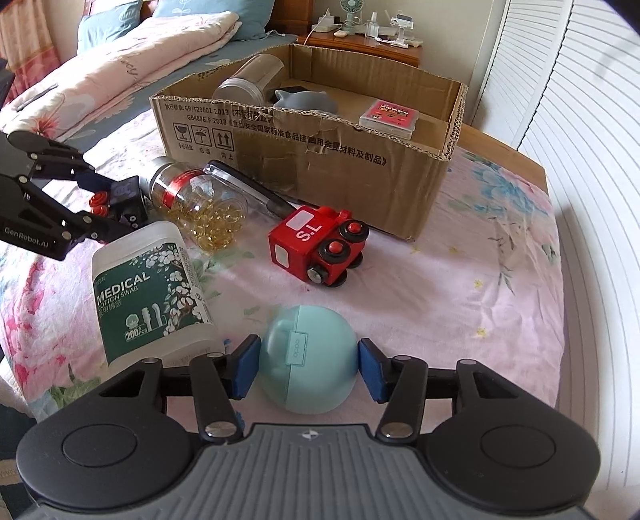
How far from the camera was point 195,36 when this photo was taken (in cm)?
70.8

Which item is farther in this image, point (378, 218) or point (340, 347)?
point (378, 218)

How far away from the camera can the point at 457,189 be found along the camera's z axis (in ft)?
0.852

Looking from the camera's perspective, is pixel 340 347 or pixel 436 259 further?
pixel 436 259

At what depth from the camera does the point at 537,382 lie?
5.75 inches

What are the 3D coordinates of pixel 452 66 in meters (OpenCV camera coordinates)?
(0.686, -1.001, 1.044)

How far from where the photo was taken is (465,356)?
0.162 meters

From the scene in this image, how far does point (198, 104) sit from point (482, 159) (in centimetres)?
31.2

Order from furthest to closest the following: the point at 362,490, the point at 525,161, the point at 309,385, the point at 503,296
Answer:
the point at 525,161
the point at 503,296
the point at 309,385
the point at 362,490

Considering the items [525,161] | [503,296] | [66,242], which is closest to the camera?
[66,242]

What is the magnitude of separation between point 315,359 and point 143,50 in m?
0.974

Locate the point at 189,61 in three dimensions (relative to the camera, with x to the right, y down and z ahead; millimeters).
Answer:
(-393, -701, 733)

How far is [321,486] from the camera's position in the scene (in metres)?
0.042

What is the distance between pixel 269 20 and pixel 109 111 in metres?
0.882

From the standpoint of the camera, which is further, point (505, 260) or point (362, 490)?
point (505, 260)

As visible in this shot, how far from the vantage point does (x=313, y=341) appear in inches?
4.72

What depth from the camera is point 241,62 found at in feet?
0.914

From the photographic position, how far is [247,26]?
85.4cm

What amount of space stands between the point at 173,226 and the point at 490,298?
219 mm

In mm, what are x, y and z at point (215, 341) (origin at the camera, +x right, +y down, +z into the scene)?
(-45, 32, 135)

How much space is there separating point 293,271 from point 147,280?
0.091 metres

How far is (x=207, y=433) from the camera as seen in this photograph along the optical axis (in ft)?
0.178

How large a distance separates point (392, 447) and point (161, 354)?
0.355 feet
